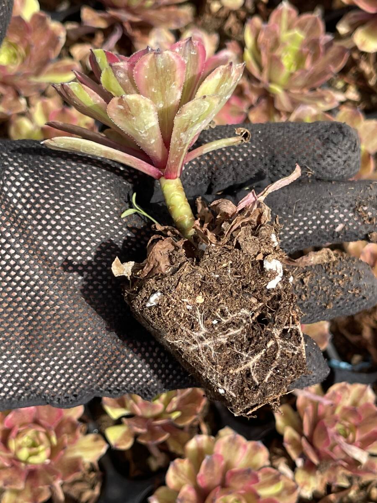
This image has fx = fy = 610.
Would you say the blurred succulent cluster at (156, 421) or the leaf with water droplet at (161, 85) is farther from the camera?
the blurred succulent cluster

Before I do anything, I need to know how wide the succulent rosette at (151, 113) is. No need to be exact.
63mm

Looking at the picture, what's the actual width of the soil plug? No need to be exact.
53mm

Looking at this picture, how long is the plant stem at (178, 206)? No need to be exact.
23mm

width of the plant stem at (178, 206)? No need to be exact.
7mm

